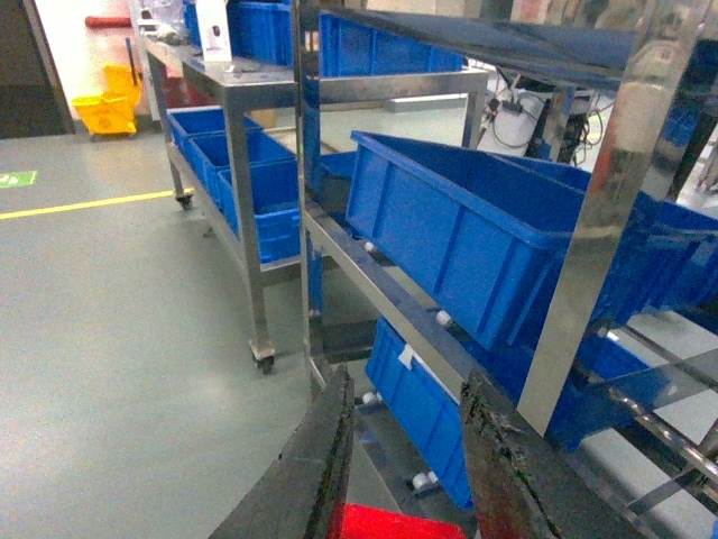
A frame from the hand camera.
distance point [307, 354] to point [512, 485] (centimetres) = 111.6
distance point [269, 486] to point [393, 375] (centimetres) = 97.0
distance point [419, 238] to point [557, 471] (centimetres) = 63.6
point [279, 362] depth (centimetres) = 153.1
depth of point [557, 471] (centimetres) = 7.0
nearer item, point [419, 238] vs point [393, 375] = point [419, 238]
